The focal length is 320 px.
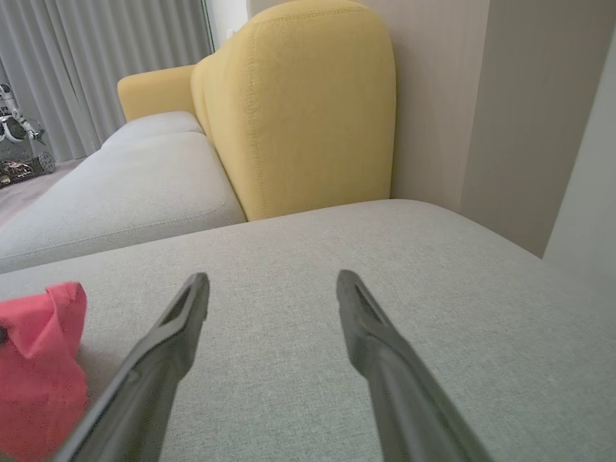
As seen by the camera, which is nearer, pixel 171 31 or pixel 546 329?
pixel 546 329

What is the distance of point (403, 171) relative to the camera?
0.69 m

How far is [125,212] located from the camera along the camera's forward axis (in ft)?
2.11

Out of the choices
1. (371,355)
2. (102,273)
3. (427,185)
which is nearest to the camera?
(371,355)

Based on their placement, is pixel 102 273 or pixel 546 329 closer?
pixel 546 329

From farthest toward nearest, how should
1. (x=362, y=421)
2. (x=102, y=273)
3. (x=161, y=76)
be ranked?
(x=161, y=76)
(x=102, y=273)
(x=362, y=421)

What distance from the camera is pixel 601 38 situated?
544 millimetres

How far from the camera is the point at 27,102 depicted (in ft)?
9.52

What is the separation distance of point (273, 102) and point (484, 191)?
396 millimetres

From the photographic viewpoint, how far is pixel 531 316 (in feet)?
0.93

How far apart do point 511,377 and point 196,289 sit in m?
0.24

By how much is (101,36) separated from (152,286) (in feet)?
12.39

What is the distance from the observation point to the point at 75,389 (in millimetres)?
167

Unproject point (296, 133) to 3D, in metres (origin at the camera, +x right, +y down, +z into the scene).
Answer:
(-0.022, -0.177, 0.593)

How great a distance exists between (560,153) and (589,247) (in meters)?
0.18

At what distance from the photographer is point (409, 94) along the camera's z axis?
640 mm

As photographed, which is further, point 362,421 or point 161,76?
point 161,76

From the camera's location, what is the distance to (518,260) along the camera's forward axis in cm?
36.2

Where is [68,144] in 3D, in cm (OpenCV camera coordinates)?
(-257.0, -95.3, 316.5)

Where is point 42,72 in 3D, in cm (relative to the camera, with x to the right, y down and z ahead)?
(-259.4, -157.9, 285.8)

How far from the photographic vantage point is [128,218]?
62.7 centimetres

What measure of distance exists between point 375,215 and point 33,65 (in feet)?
13.02

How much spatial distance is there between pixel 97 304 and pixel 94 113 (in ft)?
12.32
